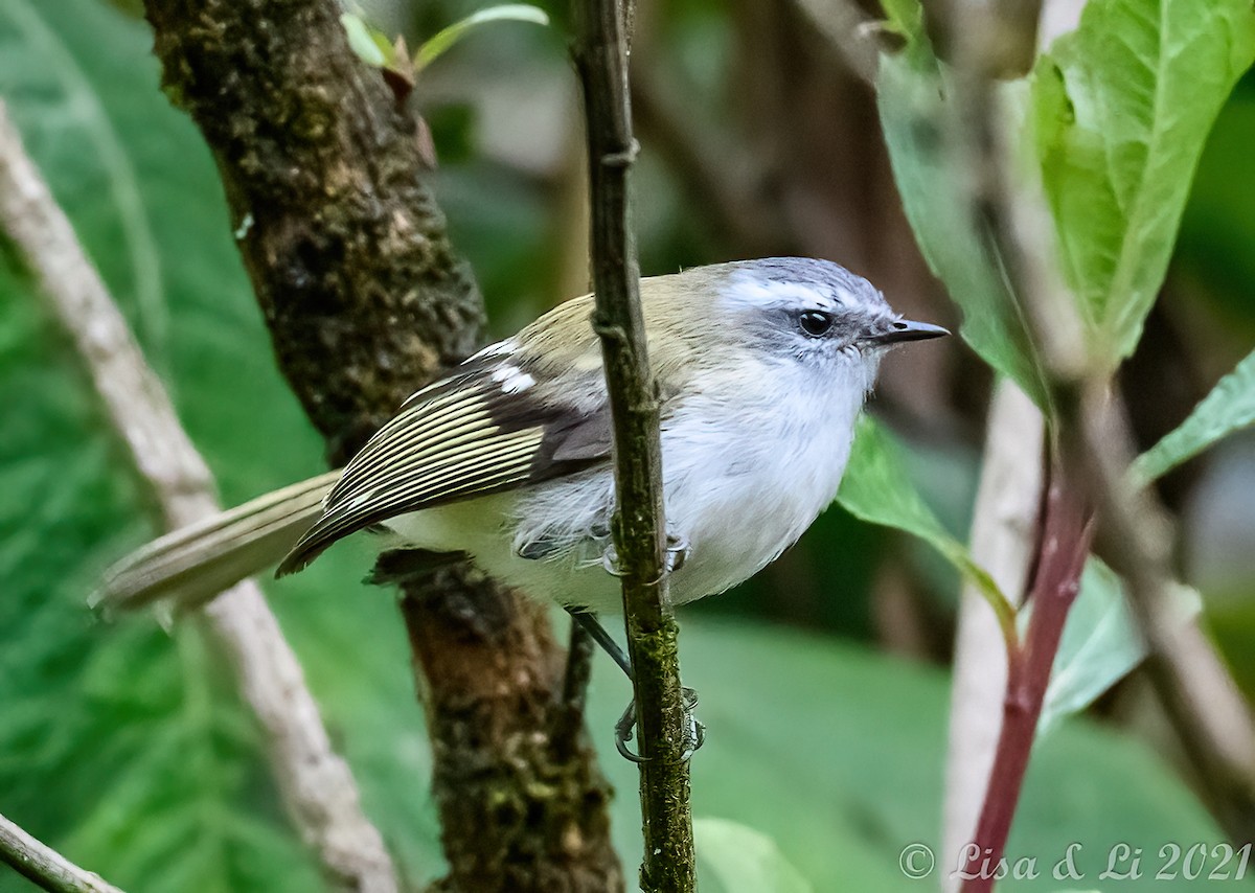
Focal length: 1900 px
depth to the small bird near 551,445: 0.25 meters
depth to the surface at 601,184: 0.17 meters
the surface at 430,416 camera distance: 0.26 meters
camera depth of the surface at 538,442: 0.25 meters
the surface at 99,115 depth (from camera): 0.34 meters
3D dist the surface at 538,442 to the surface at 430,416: 0.02 meters
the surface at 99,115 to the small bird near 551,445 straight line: 0.14 meters
